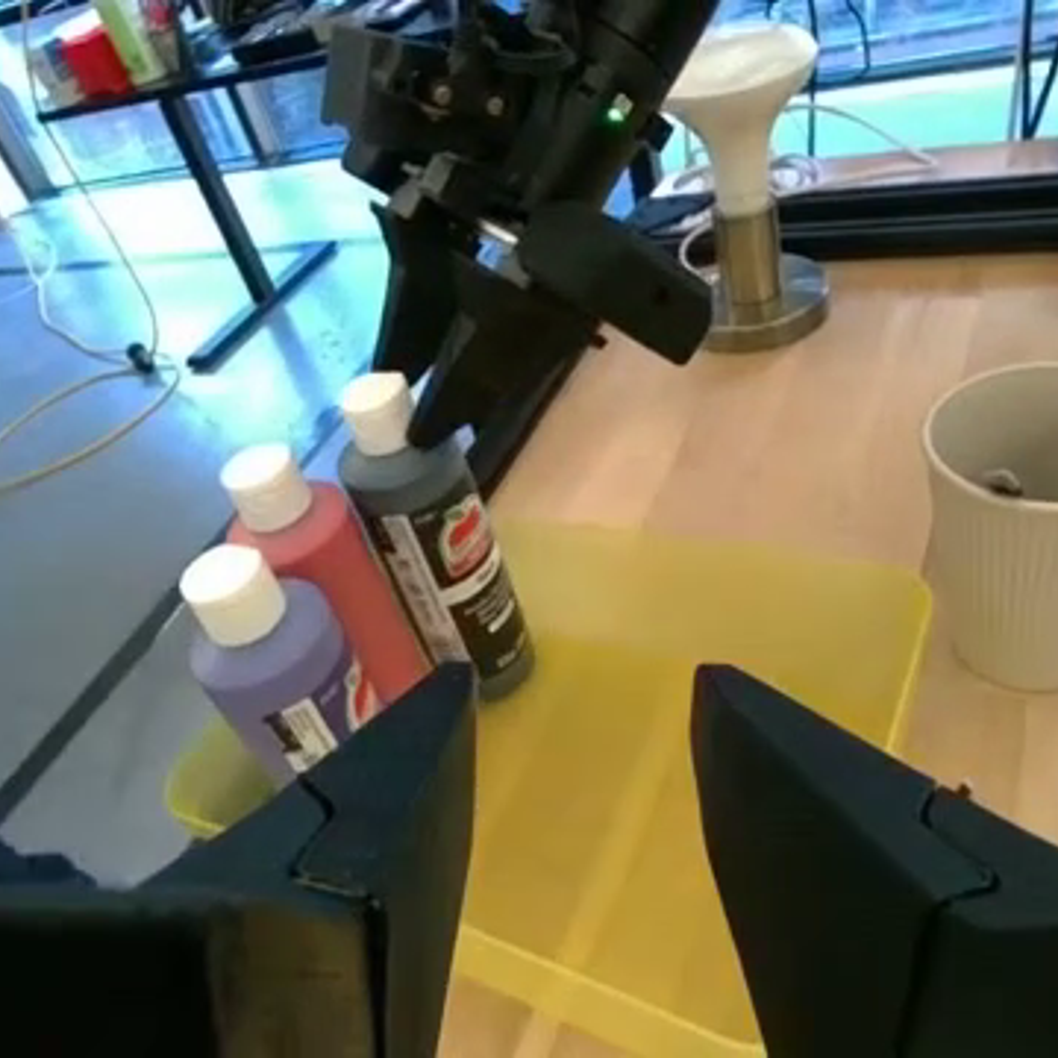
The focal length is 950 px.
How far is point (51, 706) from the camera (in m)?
1.88
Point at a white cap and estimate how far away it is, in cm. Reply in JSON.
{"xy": [233, 592], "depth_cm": 29.3}
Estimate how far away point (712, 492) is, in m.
0.52
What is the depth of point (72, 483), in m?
2.55
